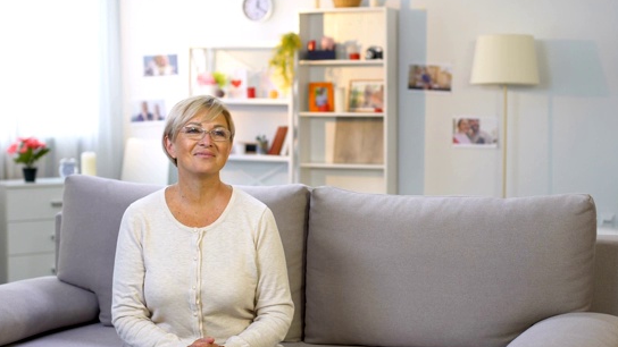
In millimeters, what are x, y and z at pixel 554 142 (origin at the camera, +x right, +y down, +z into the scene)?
(1587, -202, 6353)

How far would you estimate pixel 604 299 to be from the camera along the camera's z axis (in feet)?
9.58

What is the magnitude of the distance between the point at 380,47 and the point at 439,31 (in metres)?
0.41

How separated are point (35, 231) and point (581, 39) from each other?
363cm

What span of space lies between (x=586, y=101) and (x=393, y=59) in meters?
1.27

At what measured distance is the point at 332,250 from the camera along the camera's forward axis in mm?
3023

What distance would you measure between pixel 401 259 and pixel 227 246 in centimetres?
58

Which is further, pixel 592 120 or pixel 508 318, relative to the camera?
pixel 592 120

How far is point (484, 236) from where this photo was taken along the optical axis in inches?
114

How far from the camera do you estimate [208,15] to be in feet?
23.2

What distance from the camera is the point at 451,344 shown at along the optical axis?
2.89 meters

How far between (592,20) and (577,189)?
108 centimetres

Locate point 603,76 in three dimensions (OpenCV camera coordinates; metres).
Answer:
(1.86, -0.61, 6.22)

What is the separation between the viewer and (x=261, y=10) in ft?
22.6

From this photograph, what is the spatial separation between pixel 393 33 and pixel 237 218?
13.2ft

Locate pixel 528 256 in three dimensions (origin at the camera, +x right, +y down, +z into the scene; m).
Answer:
(0.64, 0.24, 2.85)

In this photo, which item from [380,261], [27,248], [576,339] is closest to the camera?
[576,339]

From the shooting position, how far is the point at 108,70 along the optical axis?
23.2 feet

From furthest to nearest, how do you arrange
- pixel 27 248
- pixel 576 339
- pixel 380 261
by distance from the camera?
pixel 27 248, pixel 380 261, pixel 576 339

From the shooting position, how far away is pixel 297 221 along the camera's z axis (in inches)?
121

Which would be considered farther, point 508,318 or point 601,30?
point 601,30

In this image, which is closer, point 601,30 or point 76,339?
point 76,339

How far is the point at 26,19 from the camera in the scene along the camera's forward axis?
6.49 m
